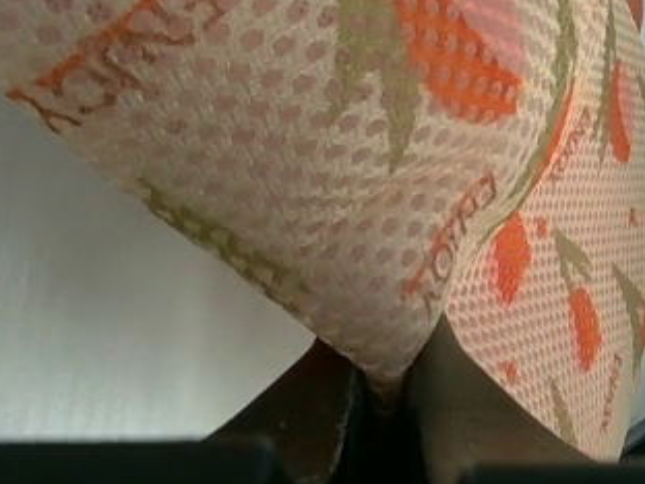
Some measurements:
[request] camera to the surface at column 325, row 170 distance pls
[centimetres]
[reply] approximately 8.9 cm
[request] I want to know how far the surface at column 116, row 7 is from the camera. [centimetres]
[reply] approximately 7.5 cm
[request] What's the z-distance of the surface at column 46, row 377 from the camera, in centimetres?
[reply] approximately 16.5 cm
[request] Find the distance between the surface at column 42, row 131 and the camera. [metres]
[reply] approximately 0.142 m
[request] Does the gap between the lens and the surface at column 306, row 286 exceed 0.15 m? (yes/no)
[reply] no
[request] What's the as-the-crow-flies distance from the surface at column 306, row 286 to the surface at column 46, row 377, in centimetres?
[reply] approximately 9.0 cm
